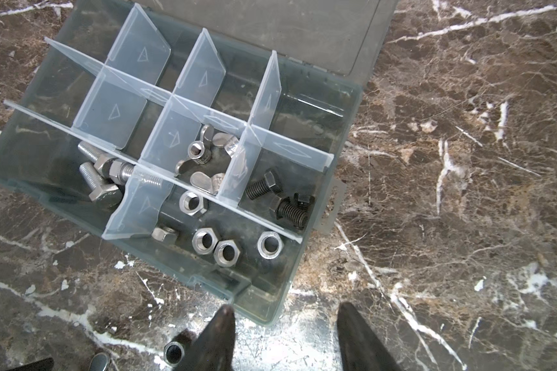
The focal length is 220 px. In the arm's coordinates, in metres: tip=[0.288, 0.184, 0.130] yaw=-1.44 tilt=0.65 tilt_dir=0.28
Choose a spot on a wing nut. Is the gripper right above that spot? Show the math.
Wing nut: pixel (98, 365)
Going straight down, the gripper lands at: (295, 280)
Gap right in the image: about -0.195 m
Gap up in the image: about -0.085 m
Image right, in the arm's axes = (cos(yaw), sin(yaw)) = (cos(-1.44), sin(-1.44)) = (0.130, -0.991)
Image up, in the arm's axes = (-sin(yaw), cos(yaw)) = (0.991, 0.130)
Move = gap right * image right + gap up * image up = -0.195 * (0.130, -0.991) + (-0.085) * (0.991, 0.130) = (-0.110, 0.182) m
Target = tip + move = (0.288, 0.184) + (-0.110, 0.182) = (0.178, 0.366) m
Length of the move = sqrt((-0.110)^2 + 0.182^2) = 0.213 m
Lined up (within 0.02 m)? 0.213 >= 0.02, so no
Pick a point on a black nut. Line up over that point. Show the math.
Black nut: pixel (173, 352)
Going straight down, the gripper lands at: (295, 280)
Gap right in the image: about -0.117 m
Gap up in the image: about -0.069 m
Image right, in the arm's axes = (cos(yaw), sin(yaw)) = (cos(-1.44), sin(-1.44)) = (0.130, -0.991)
Image up, in the arm's axes = (-sin(yaw), cos(yaw)) = (0.991, 0.130)
Move = gap right * image right + gap up * image up = -0.117 * (0.130, -0.991) + (-0.069) * (0.991, 0.130) = (-0.084, 0.107) m
Target = tip + move = (0.288, 0.184) + (-0.084, 0.107) = (0.204, 0.291) m
Length of the move = sqrt((-0.084)^2 + 0.107^2) = 0.136 m
Lined up already (within 0.02 m)? 0.136 >= 0.02, so no
